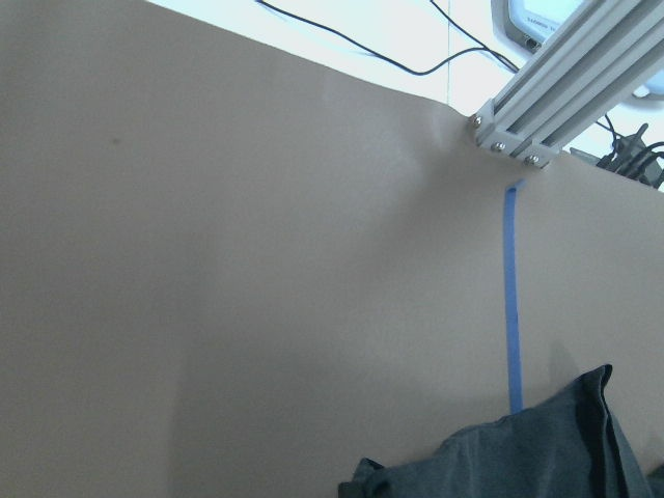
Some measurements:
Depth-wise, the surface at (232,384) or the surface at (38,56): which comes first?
The surface at (232,384).
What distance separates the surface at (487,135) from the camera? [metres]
0.389 m.
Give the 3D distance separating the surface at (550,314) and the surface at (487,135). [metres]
0.149 m.
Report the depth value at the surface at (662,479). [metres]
0.318 m.
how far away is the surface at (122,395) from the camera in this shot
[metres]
0.230 m.
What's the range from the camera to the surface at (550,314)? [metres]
0.350 m.
